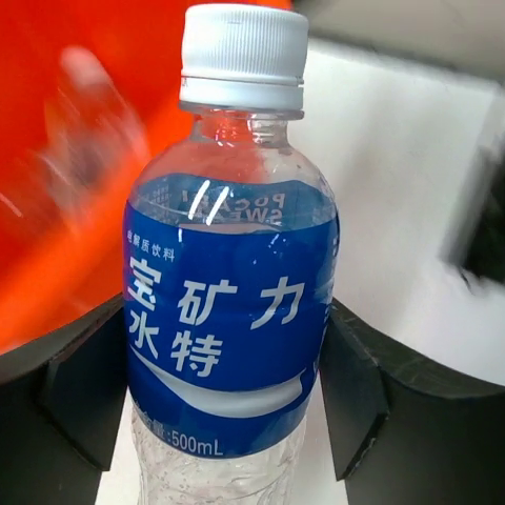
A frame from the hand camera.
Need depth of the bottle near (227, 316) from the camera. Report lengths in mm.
around 99 mm
